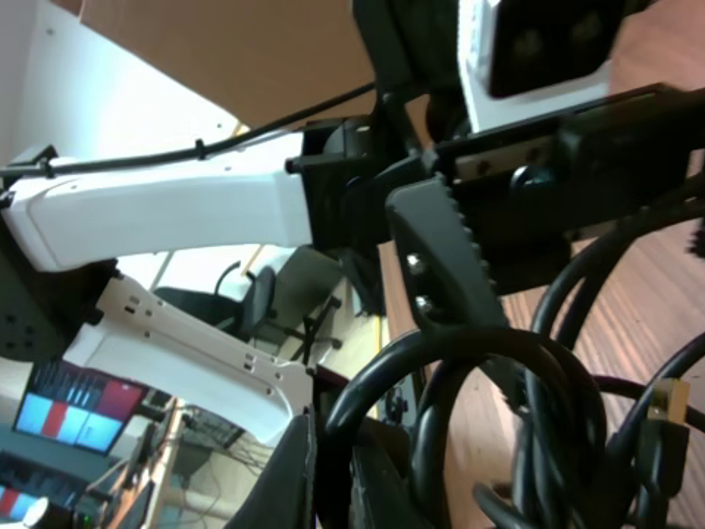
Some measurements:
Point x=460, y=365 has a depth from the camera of 94 mm.
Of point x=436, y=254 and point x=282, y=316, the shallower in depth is point x=436, y=254.
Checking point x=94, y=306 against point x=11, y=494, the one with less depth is point x=94, y=306.
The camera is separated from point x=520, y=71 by 161 mm.
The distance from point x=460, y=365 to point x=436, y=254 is 67 mm.
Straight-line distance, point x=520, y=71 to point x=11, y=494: 2623 mm.
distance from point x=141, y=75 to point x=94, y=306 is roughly 2225 mm
